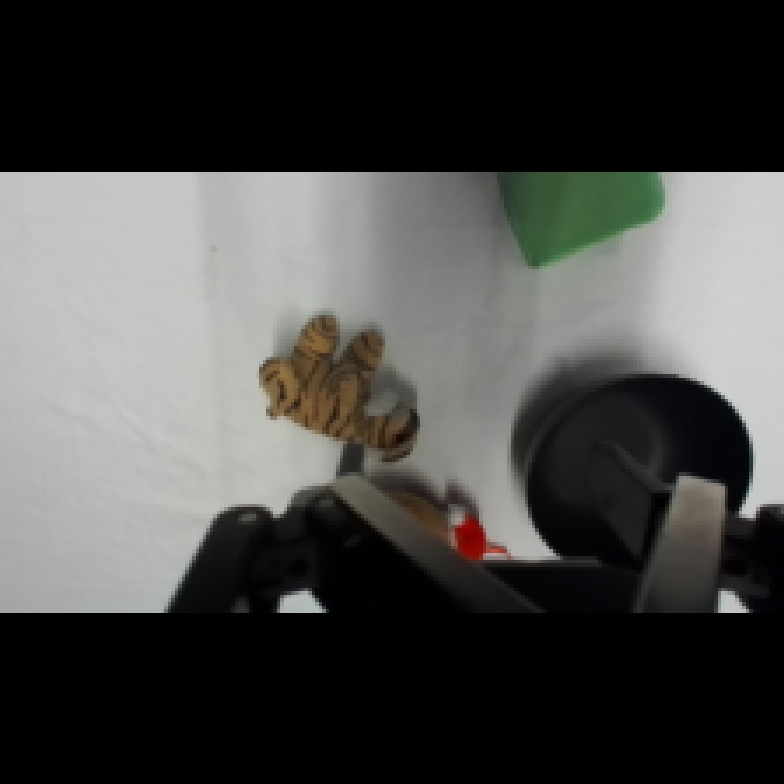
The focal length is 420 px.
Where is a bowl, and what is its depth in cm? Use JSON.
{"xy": [589, 428], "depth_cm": 38.3}
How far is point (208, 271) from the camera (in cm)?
36.2
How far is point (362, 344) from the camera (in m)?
0.354
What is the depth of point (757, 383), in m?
0.379
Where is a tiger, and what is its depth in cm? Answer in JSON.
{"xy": [337, 393], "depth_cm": 32.0}
